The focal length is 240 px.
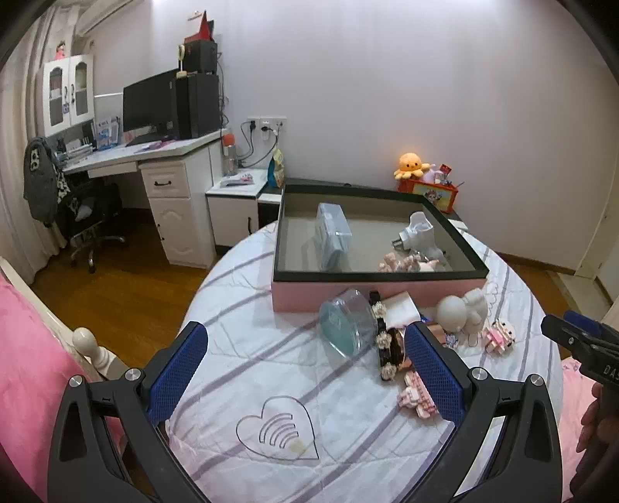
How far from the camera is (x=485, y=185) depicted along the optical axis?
123.3cm

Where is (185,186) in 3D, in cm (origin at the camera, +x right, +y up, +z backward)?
(-55.6, 32.1, -99.7)

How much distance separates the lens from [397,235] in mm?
390

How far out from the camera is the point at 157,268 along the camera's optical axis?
1.285m

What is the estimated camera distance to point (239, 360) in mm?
202

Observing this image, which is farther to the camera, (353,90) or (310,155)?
(310,155)

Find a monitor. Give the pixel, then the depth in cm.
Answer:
(149, 101), 104.3 cm

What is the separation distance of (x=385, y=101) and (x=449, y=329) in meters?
1.311

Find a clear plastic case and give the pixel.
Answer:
(332, 236)

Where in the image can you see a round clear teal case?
(346,327)

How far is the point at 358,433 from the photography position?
0.151m

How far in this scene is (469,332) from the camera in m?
0.226

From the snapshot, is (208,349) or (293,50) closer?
(208,349)

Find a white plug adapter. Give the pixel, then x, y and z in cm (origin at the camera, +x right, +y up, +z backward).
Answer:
[419,232], at (17.7, 3.4, -33.3)

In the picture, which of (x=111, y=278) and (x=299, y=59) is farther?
(x=111, y=278)

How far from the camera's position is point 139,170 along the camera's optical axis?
3.106 ft

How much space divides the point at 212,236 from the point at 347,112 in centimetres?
106.1

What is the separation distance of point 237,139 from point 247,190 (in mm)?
422

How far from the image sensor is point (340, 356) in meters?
0.214

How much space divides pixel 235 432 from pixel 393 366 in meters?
0.149

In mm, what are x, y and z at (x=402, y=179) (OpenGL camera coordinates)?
(569, 431, -1242)
